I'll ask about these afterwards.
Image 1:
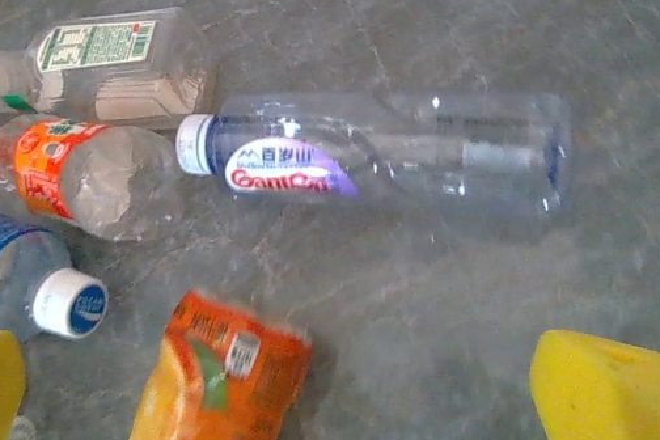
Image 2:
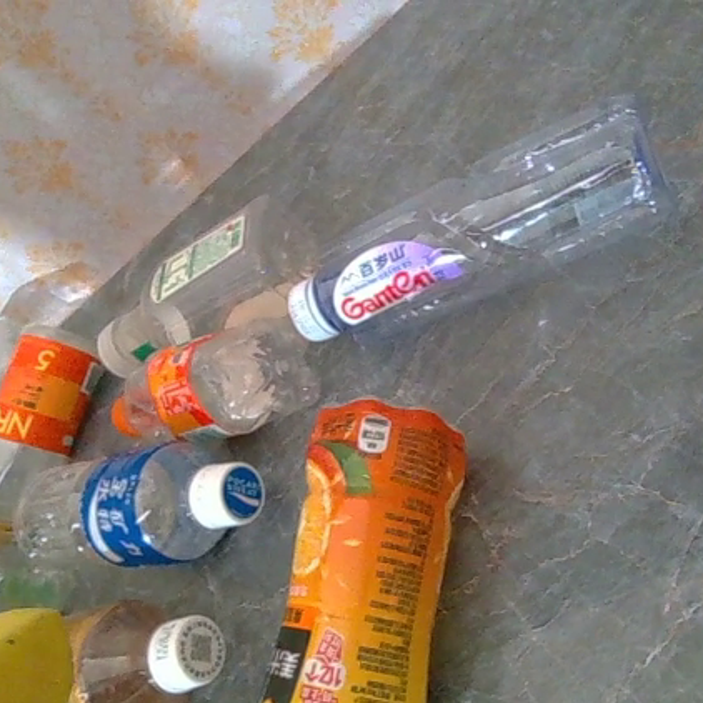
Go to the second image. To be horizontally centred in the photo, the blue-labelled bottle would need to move right.
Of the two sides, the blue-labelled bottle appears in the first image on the right.
